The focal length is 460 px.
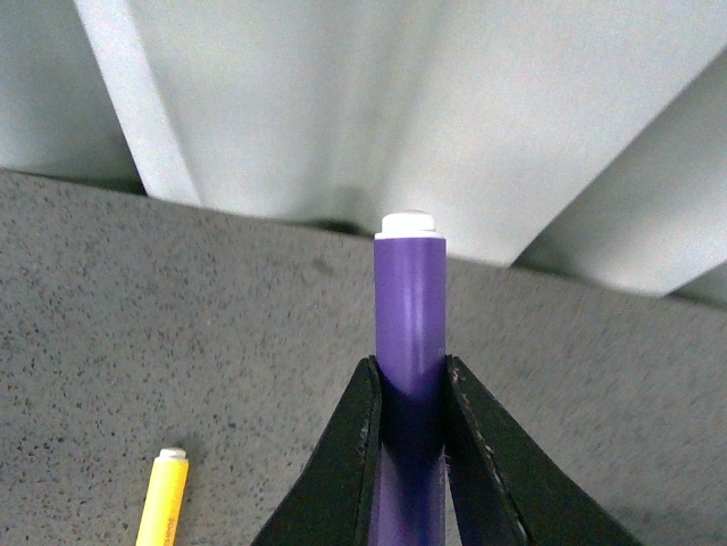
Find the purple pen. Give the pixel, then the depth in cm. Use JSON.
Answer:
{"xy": [409, 320], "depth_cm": 8.9}

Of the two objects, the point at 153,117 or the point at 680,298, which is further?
the point at 680,298

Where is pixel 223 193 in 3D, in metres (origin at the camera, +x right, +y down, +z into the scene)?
(-0.085, -0.052, 0.276)

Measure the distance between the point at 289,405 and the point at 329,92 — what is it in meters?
0.164

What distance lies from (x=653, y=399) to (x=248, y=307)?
26.0 cm

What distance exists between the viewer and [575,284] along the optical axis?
315mm

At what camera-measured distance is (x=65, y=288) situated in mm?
247

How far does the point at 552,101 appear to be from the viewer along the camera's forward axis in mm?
183

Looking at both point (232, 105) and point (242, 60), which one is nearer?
point (242, 60)

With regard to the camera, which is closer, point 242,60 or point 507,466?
point 507,466

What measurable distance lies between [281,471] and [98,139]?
0.768 ft

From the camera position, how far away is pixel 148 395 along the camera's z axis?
0.231 metres

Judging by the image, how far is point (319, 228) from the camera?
1.025 feet

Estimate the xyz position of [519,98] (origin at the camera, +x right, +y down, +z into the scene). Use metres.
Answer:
(0.065, -0.075, 0.187)

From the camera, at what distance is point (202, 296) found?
0.260m

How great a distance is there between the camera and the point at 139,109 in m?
0.217

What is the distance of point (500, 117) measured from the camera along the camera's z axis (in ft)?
0.654

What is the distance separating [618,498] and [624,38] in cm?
23.6
